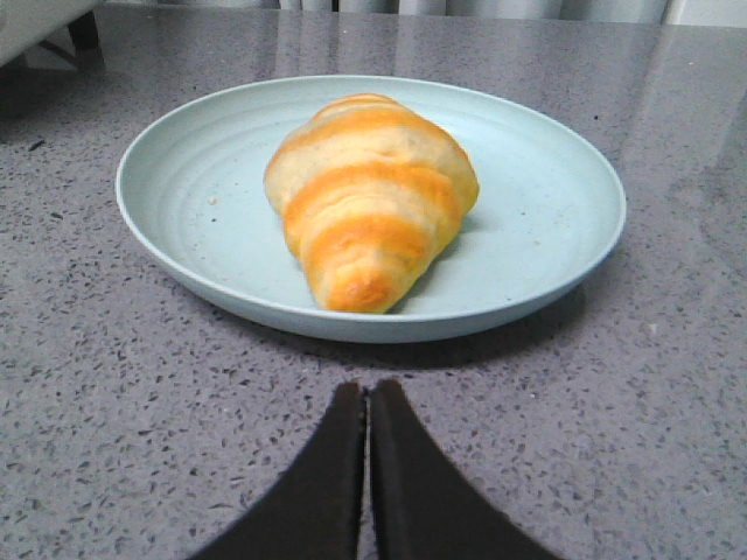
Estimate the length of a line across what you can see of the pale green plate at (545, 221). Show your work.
True size ≈ 18.1 cm
Endpoints: (120, 209), (625, 209)
Size in pixels = 625 - 120 = 505 px
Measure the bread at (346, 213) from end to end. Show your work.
True size ≈ 7.3 cm
Endpoints: (302, 265), (428, 120)
Size in pixels = √((428 - 302)² + (265 - 120)²) = 192 px
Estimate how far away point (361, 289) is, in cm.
18.1
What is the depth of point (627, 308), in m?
0.216
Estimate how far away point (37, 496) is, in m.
0.142
